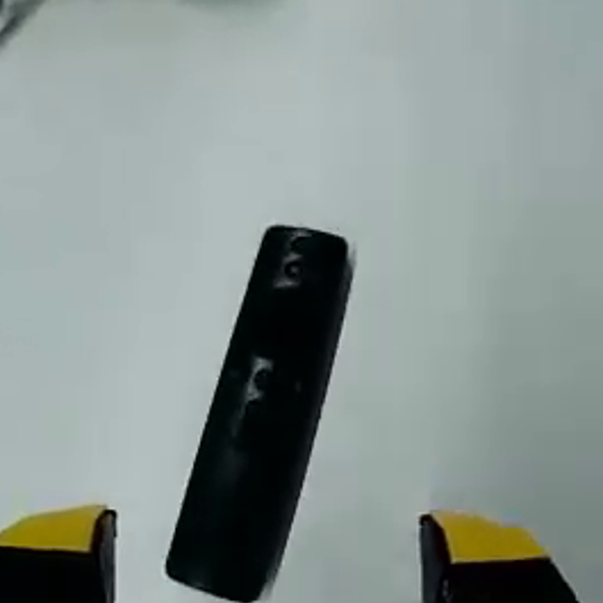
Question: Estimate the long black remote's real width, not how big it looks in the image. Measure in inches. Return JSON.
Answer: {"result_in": 1.6}

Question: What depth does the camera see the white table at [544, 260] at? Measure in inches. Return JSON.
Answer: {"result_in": 7.8}

